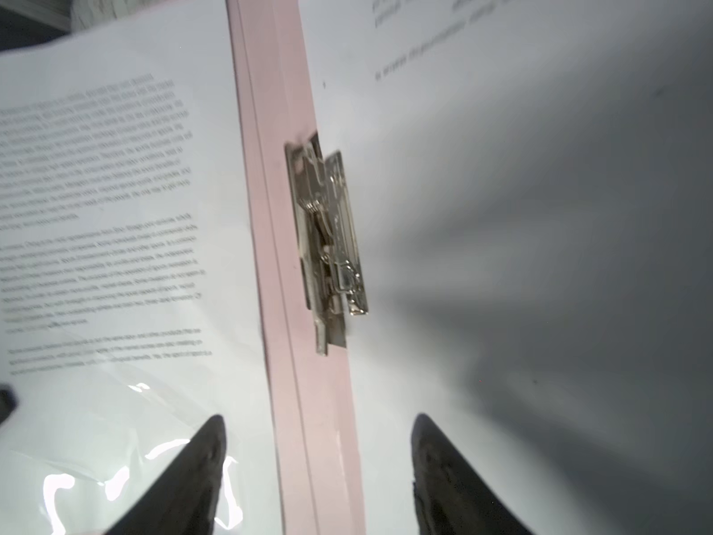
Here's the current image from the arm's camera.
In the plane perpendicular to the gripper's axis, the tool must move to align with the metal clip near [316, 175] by 0 mm to the left and 58 mm up.
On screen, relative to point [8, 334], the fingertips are lower.
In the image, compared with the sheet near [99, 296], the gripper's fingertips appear lower.
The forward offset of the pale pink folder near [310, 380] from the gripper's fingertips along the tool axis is 50 mm.
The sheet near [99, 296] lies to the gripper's left.
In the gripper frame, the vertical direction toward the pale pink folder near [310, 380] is down.
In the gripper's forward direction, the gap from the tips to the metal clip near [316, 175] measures 81 mm.
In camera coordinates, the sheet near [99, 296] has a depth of 198 mm.
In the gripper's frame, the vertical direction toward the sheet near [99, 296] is down.
